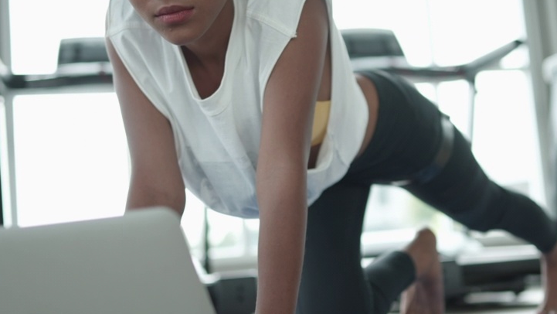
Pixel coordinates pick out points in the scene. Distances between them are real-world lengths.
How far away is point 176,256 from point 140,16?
612mm

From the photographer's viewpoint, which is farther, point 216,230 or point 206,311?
point 216,230

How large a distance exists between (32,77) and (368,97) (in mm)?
1761

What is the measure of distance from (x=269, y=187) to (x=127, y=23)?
0.42 metres

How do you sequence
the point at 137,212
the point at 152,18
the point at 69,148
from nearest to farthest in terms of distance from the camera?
the point at 137,212 < the point at 152,18 < the point at 69,148

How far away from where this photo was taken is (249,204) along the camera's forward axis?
5.29 feet

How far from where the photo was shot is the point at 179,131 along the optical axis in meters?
1.45

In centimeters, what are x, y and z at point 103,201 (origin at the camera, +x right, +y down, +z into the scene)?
(-79, 20, 400)

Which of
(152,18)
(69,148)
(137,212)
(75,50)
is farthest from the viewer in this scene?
(69,148)

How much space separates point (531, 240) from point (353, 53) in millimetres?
1486

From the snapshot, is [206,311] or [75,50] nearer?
[206,311]

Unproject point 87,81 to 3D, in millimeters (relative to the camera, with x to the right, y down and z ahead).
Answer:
(-671, -268, 3105)

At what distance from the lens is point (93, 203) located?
157 inches

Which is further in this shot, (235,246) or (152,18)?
(235,246)

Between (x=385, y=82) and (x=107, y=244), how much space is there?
1.07 meters

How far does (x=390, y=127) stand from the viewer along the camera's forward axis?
1708mm

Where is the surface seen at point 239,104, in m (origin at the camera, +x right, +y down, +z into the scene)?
(-0.06, -0.09, 1.39)

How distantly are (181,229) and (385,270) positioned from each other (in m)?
1.09

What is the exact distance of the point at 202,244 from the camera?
396 centimetres

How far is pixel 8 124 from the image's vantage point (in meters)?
3.94

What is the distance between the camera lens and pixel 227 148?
4.68ft

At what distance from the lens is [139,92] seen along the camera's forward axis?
1.41 meters

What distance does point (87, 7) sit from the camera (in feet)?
13.5
